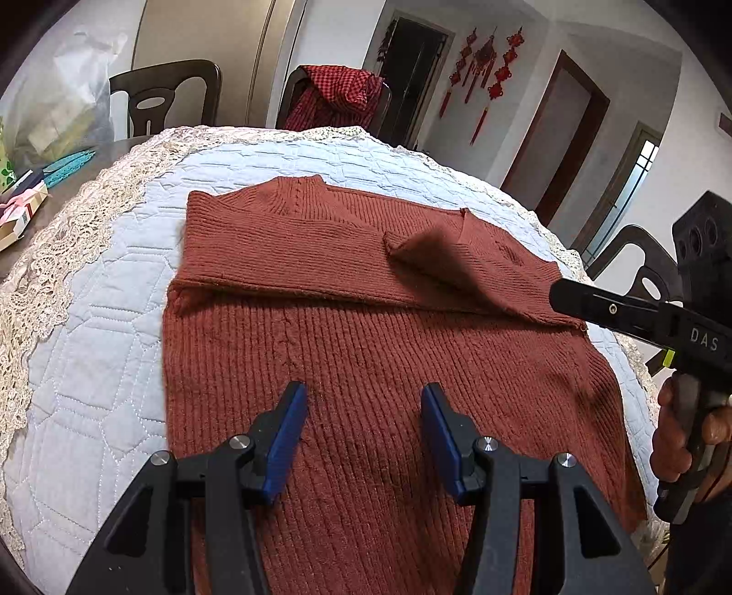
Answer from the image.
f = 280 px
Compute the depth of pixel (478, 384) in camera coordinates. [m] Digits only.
0.147
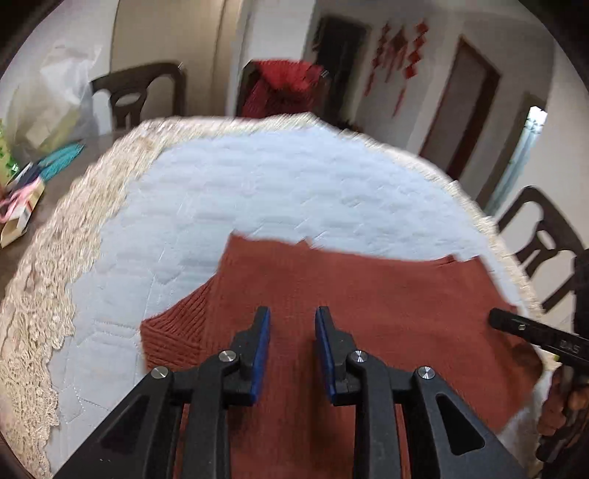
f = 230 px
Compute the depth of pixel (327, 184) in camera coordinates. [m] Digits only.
0.291
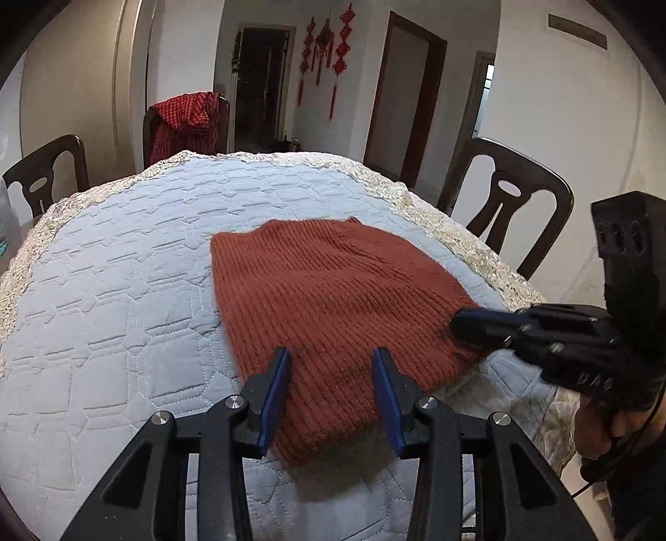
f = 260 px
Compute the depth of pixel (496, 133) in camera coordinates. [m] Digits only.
1.014
